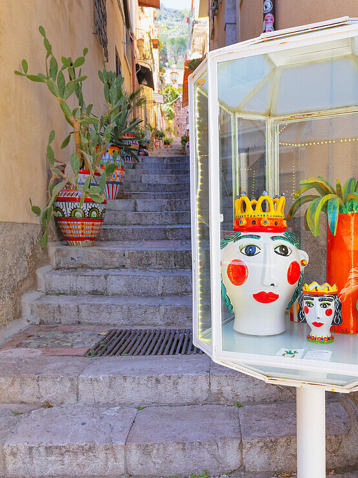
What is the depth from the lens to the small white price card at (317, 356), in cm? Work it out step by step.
Opposite edges: (305, 354), (330, 356)
True size across the view ≈ 6.5 cm
Size in the image = √((330 − 305)² + (356 − 354)²) = 25 px
Focal length ≈ 420 px
Depth = focal length × true size / size in the image = 420 × 6.5 / 25 = 109.2 cm
